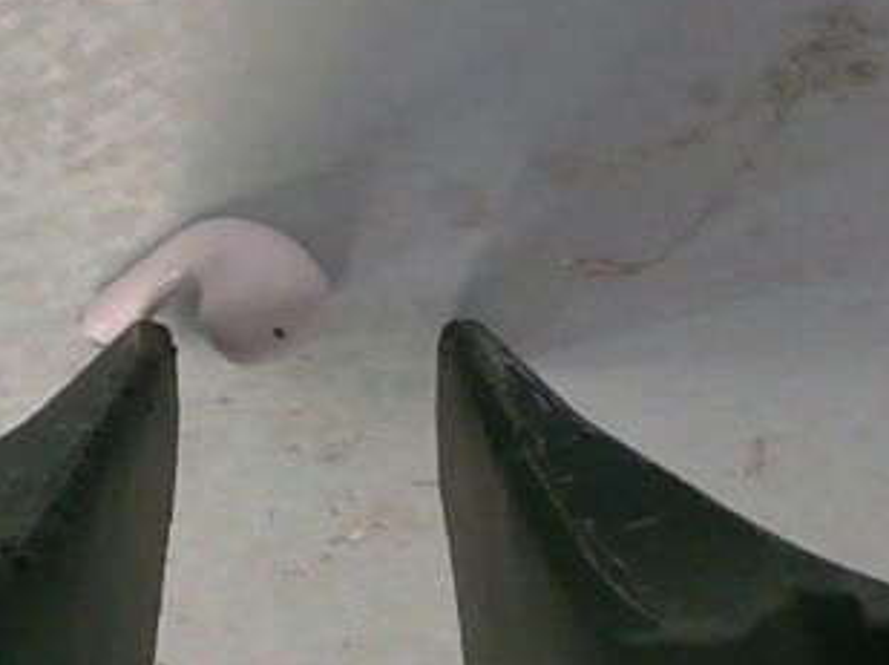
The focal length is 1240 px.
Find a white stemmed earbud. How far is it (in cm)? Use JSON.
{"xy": [257, 283], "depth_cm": 14.9}
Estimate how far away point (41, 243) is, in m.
0.150
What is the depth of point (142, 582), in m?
0.119
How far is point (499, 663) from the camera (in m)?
0.100
